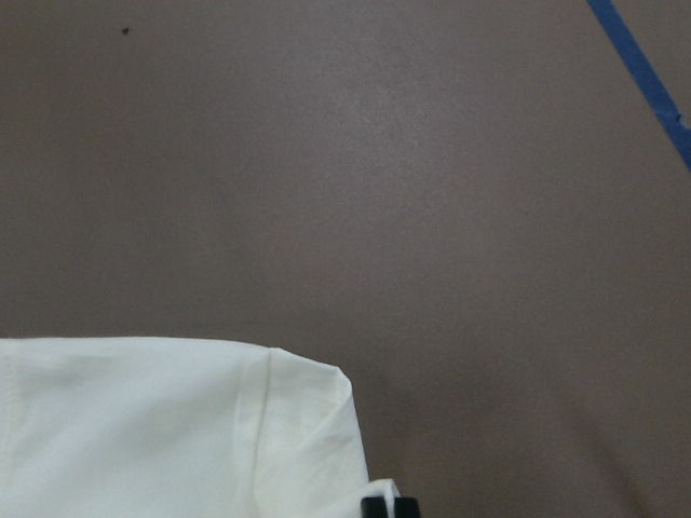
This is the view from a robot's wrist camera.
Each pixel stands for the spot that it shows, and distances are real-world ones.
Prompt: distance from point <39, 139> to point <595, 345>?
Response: My estimate is 26.8cm.

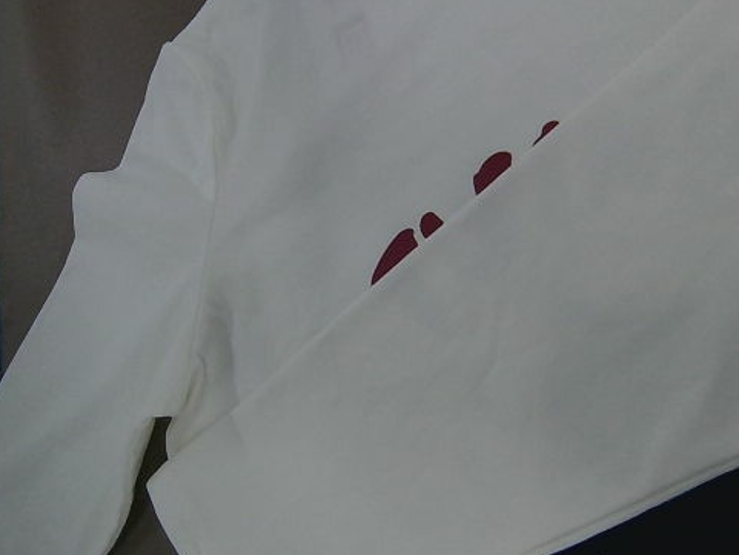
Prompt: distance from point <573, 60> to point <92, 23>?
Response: My estimate is 32.4cm.

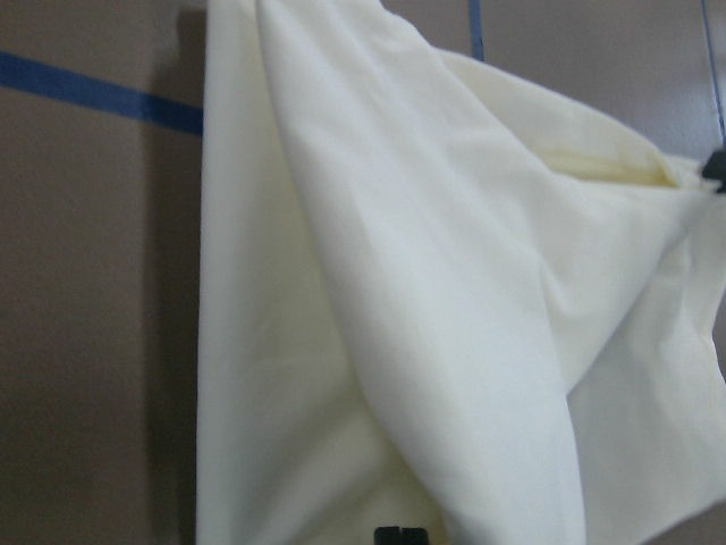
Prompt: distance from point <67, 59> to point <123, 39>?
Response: My estimate is 2.0cm.

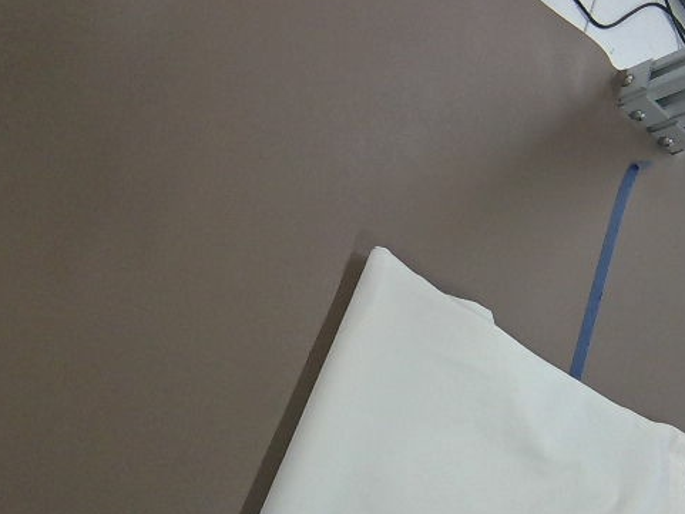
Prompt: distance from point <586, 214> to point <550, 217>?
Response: My estimate is 3.3cm.

